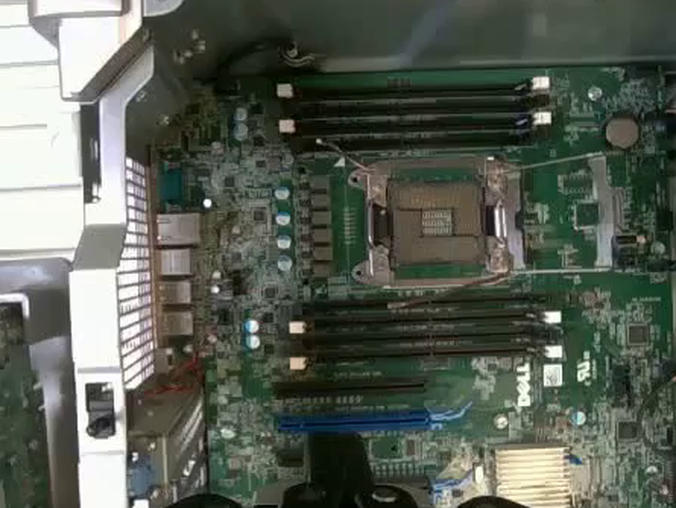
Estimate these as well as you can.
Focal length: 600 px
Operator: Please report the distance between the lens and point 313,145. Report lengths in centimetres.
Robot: I'd estimate 35.7 centimetres.
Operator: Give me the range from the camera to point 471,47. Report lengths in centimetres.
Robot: The camera is 32.9 centimetres from point 471,47.
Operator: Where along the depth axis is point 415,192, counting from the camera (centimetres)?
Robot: Around 36.1 centimetres.
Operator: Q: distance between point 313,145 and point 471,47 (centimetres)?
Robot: Around 10.1 centimetres.
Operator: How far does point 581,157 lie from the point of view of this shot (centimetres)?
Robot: It's 36.9 centimetres away.
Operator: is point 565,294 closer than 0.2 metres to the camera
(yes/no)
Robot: no
